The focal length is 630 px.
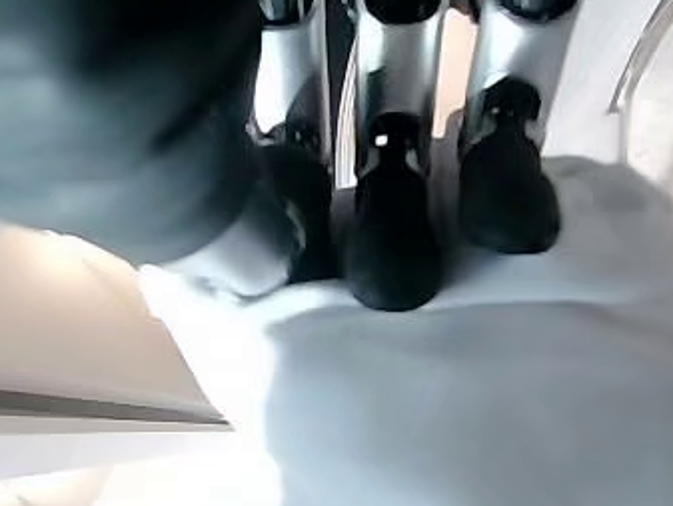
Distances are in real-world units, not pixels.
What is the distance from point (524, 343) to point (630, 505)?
0.03 metres

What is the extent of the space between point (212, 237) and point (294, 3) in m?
0.06

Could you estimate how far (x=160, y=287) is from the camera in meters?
0.12

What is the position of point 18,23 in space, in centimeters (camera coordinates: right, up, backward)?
(-2.5, 1.8, -5.0)

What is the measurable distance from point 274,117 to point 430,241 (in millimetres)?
46

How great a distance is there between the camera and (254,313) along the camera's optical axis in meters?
0.12

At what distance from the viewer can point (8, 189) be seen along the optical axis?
0.07 meters

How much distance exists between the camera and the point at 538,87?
0.402ft

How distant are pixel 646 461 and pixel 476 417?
29mm

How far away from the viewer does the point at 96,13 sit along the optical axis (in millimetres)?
53

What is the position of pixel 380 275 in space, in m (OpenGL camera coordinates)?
(0.008, -0.004, -0.111)

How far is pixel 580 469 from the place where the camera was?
10.5 cm

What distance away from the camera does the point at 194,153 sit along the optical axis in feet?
0.23

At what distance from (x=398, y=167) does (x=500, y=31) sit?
1.13 inches

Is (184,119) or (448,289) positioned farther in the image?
(448,289)

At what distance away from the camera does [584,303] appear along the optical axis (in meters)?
0.11

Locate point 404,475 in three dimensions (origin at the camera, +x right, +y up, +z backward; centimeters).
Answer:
(1.1, -3.8, -10.5)

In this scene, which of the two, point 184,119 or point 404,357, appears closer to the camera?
point 184,119

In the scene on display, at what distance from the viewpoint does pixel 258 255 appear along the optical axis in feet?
0.32
